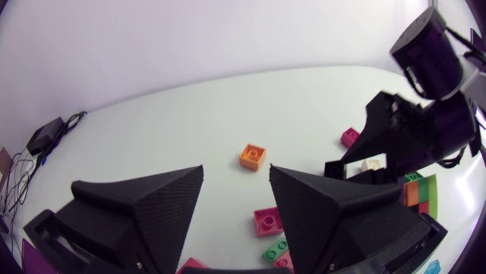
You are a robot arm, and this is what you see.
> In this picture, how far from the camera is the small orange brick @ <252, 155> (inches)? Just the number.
10.5
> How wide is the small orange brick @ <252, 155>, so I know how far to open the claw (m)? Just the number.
0.035
